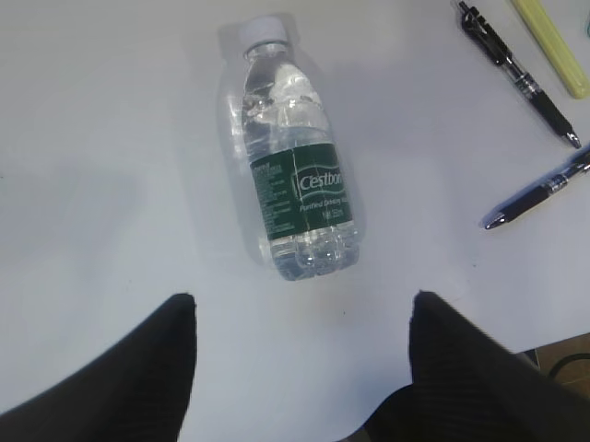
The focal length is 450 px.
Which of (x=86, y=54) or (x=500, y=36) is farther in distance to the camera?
(x=500, y=36)

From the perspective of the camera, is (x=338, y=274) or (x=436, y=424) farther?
(x=338, y=274)

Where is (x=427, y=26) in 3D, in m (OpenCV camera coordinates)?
(0.103, -0.140, 0.355)

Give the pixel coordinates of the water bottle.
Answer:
(290, 156)

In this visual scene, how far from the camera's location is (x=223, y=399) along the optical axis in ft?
1.076

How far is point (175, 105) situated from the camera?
0.336 meters

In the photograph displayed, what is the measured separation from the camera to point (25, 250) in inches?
12.67

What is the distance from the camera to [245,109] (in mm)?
308

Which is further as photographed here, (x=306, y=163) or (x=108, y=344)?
(x=108, y=344)

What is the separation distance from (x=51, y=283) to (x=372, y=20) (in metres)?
0.306

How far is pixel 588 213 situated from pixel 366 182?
0.178 metres

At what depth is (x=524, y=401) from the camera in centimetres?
7.2

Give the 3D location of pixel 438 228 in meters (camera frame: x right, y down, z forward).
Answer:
(0.110, 0.017, 0.348)

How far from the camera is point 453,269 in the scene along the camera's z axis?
34.8 centimetres

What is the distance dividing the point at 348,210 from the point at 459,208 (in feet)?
0.348

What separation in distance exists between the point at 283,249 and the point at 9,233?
196mm

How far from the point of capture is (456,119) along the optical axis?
354 millimetres

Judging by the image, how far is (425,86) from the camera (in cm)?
35.3
